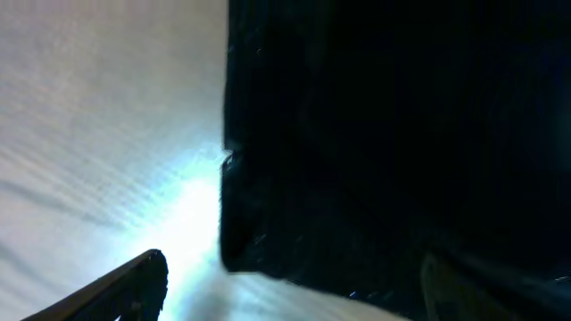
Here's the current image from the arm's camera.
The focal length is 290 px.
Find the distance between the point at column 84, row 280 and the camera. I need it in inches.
8.0 inches
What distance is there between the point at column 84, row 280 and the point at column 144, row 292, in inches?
6.5 inches
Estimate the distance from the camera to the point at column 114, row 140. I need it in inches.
7.2 inches
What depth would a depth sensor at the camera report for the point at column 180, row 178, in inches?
7.5 inches
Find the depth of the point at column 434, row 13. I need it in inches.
6.8 inches
